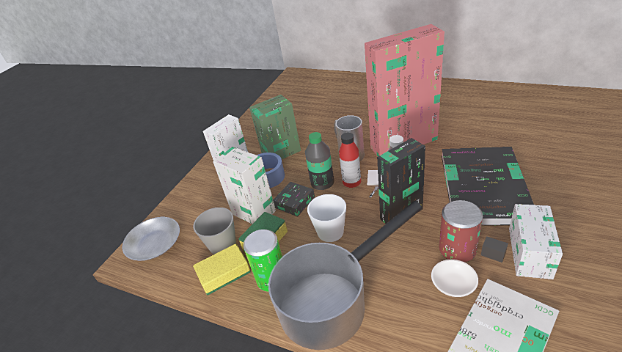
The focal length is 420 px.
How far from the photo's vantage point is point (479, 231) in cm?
80.6

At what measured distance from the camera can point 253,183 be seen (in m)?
0.94

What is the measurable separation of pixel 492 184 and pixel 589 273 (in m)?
0.26

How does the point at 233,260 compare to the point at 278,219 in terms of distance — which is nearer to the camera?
the point at 233,260

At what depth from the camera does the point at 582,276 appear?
31.14 inches

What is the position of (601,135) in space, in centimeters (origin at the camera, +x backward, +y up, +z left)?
(-108.8, 10.5, -74.5)

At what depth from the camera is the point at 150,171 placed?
8.822 ft

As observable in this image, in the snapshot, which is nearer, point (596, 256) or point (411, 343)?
point (411, 343)

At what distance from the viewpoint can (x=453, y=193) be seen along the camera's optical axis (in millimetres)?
970

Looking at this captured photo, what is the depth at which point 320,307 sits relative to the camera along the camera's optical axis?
2.669ft

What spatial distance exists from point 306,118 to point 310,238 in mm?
507

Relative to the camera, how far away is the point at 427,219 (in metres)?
0.95

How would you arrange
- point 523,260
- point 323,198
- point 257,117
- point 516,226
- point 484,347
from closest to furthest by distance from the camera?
point 484,347 < point 523,260 < point 516,226 < point 323,198 < point 257,117

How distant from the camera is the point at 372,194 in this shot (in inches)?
40.49

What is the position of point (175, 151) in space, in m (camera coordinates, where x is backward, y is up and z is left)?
(-2.829, 0.164, 0.904)

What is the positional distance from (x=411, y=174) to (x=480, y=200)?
18.7cm

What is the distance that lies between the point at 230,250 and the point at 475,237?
19.74 inches
